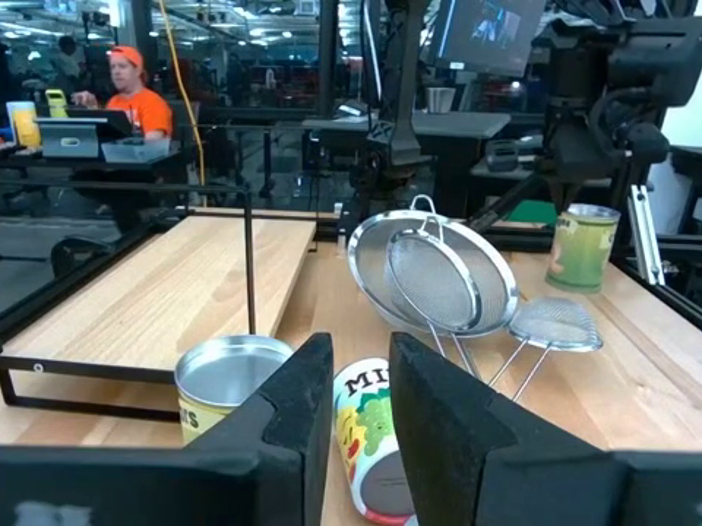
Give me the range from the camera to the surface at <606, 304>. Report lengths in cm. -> Close to 59.1 centimetres.
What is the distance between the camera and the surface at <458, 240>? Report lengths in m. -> The surface at <458, 240> sits about 0.553 metres away.
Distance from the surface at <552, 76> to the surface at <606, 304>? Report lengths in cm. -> 27.5 centimetres or so.
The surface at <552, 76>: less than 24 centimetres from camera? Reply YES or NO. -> NO
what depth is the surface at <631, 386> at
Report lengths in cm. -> Depth: 42.9 centimetres.
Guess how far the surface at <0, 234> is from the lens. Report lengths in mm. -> Approximately 3230 millimetres.
